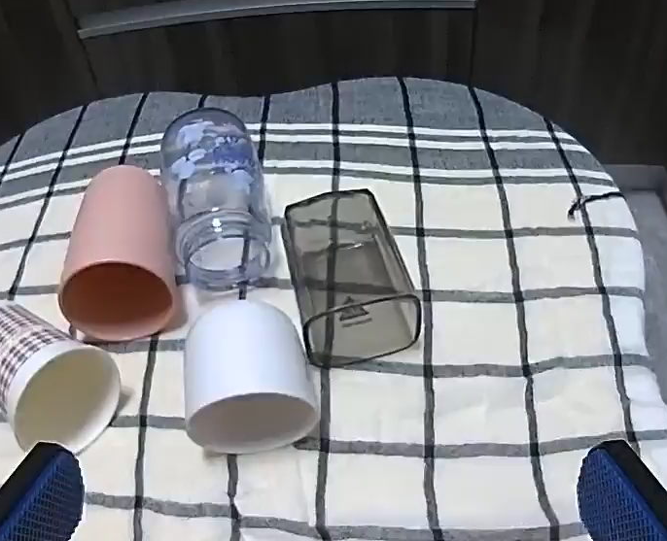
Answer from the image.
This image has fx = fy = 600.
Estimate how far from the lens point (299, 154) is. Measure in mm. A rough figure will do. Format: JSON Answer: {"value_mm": 481}
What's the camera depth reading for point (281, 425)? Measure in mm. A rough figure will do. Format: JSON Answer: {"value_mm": 309}
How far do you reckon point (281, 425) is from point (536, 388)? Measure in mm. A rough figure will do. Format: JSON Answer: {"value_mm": 151}
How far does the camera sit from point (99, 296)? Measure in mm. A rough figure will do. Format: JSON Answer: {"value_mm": 376}
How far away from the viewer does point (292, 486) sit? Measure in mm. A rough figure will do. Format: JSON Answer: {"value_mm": 313}
